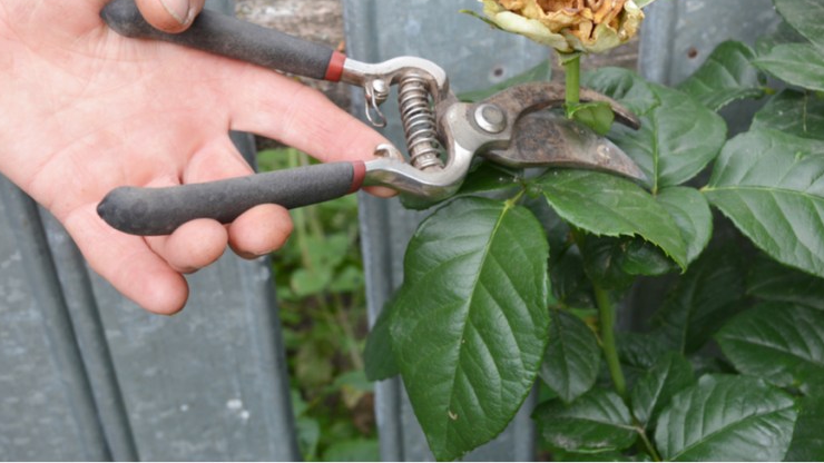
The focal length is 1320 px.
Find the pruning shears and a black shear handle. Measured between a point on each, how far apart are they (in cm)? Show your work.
Pruning shears: pixel (422, 124), depth ≈ 49.8 cm
Black shear handle: pixel (227, 196), depth ≈ 46.2 cm
Difference in the image plane ≈ 7.2 cm
Depth difference = 49.8 - 46.2 = 3.6 cm
Distance = √(difference in the image plane² + depth difference²) = √(7.2² + 3.6²) = 8.0 cm
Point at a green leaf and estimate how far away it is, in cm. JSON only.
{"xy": [822, 206], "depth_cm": 48.3}
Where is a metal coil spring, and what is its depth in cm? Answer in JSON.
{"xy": [419, 122], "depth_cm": 49.8}
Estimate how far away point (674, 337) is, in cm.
60.1
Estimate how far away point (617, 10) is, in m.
0.45
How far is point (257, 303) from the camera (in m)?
0.62
